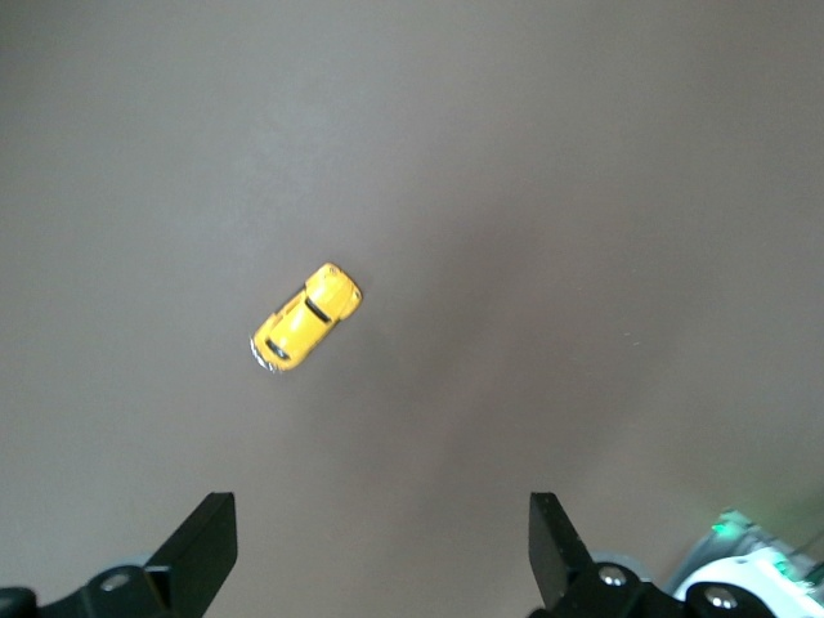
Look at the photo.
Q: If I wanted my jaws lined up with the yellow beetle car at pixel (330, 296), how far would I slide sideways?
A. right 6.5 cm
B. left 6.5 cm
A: B
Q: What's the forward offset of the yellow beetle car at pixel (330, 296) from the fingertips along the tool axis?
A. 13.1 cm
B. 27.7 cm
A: B
